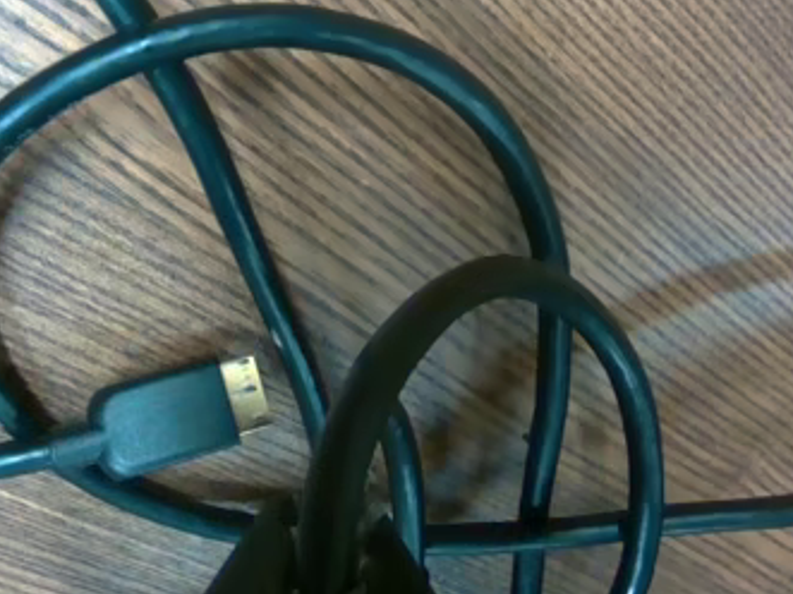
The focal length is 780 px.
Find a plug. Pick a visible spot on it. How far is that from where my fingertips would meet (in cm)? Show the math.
Where the fingertips would meet: at (325, 540), depth: about 9.5 cm
Plug: at (168, 417), depth: about 12.4 cm
Forward = object depth - fingertip depth = 12.4 - 9.5 = 2.9 cm
Right of the fingertips: about -2.5 cm
Down from the fingertips: about -0.9 cm
Distance = sqrt(forward^2 + right^2 + down^2) = sqrt(2.9^2 + (-2.5)^2 + (-0.9)^2) = 3.9 cm
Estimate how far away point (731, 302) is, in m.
0.16
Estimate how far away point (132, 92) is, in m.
0.12
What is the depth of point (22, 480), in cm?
13.2
